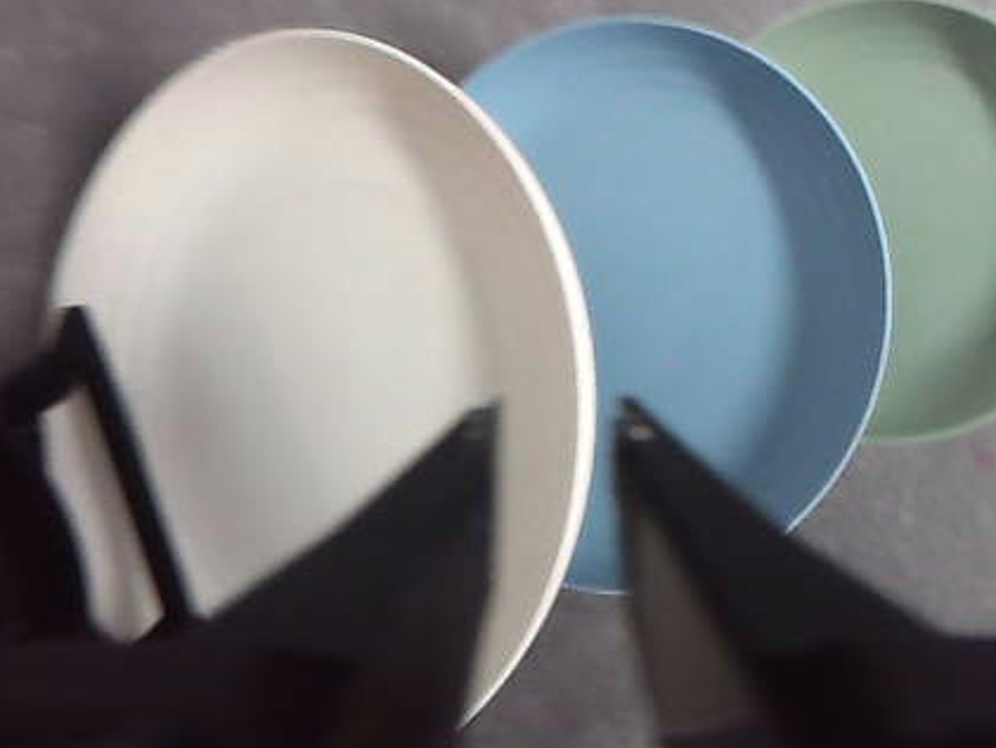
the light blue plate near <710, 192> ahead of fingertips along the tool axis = 26.3cm
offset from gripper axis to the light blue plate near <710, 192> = right: 5.5cm and down: 5.7cm
